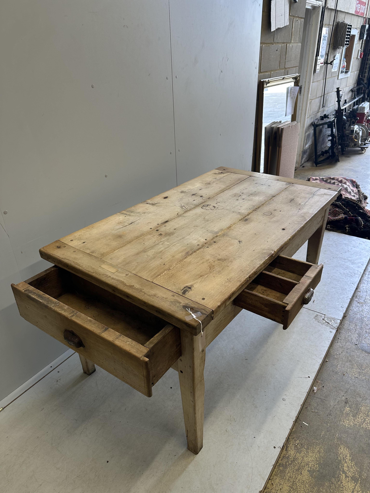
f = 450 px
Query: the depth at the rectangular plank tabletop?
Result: 2.37 m
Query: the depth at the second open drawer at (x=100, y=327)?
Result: 1.91 m
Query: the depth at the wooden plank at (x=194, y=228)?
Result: 2.50 m
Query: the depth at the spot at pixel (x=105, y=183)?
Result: 2.91 m
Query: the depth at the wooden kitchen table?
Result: 2.08 m
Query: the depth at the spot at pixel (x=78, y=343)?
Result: 1.99 m
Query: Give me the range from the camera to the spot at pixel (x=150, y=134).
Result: 3.15 m
